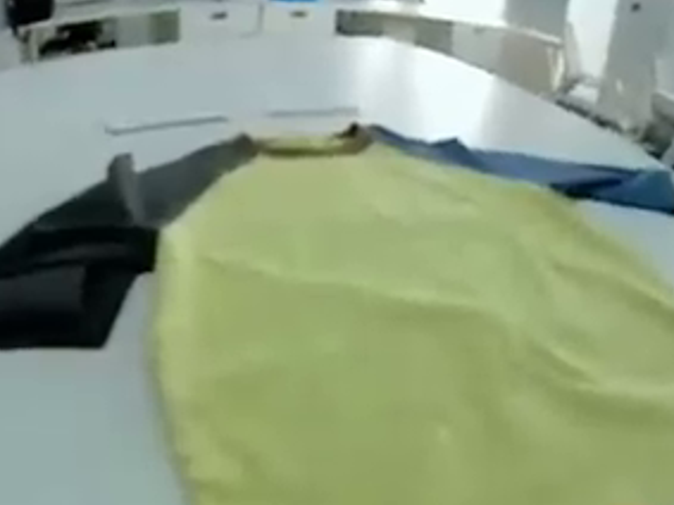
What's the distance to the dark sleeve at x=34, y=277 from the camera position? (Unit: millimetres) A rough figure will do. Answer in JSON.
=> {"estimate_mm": 241}
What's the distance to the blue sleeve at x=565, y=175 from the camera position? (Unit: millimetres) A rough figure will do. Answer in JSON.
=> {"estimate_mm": 482}
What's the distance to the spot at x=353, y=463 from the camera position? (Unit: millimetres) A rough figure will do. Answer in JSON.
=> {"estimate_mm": 195}
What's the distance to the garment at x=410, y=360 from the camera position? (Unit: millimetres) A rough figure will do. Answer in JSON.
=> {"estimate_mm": 246}
